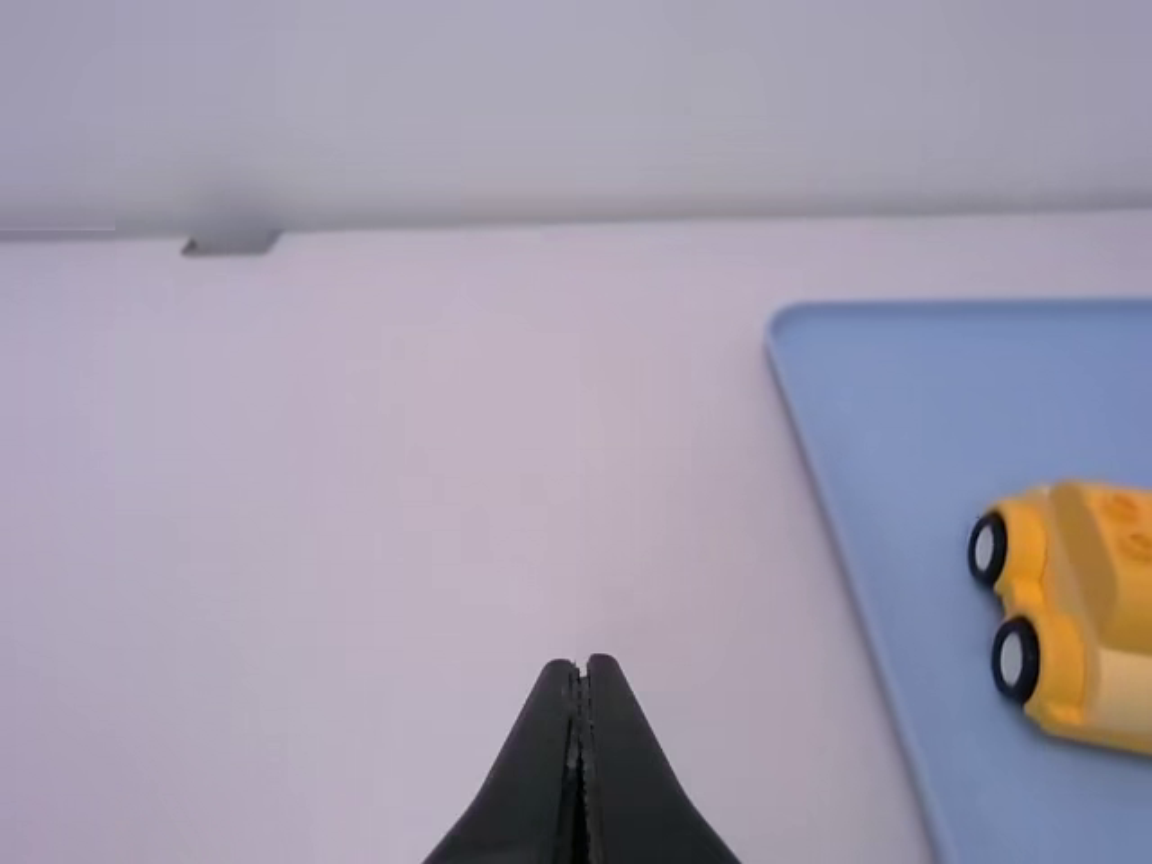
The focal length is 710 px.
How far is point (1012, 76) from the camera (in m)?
0.489
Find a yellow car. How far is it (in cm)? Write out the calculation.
Position in the image: (1062, 549)
Edge pixels: (1060, 483), (1060, 735)
Apparent size = 735 − 483 = 252 px
True size ≈ 8.5 cm
Distance from the camera = focal length × true size ÷ apparent size = 710 × 8.5 ÷ 252 = 23.9 cm
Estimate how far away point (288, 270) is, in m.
0.475
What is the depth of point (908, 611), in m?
0.270
